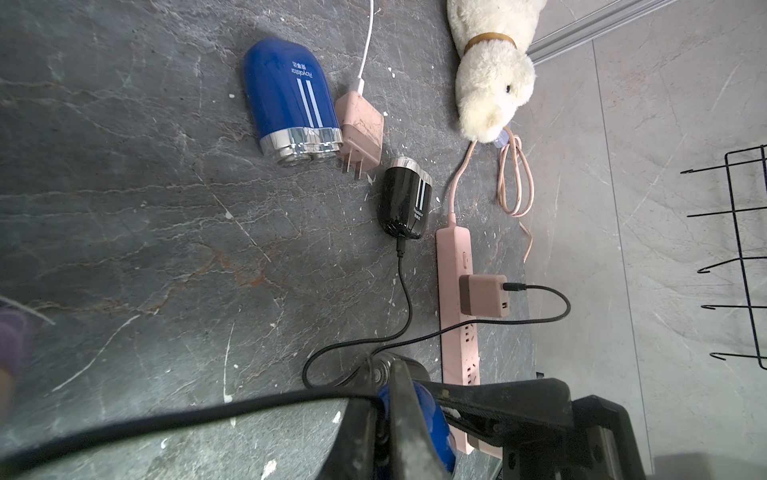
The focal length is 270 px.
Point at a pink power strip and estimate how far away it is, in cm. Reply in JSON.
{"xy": [455, 253], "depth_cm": 31.1}
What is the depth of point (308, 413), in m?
0.180
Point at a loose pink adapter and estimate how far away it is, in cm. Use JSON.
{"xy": [359, 128], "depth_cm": 20.7}
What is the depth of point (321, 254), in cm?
20.2
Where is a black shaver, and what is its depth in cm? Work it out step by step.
Pixel: (405, 203)
Endpoints: (400, 238), (411, 159)
Span in the image = √((411 - 400)² + (238 - 159)²) = 80 px
Real span ≈ 7.0 cm
Depth = focal length · real span / span in the image = 270 · 7.0 / 80 = 23.6 cm
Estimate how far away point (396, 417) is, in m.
0.073
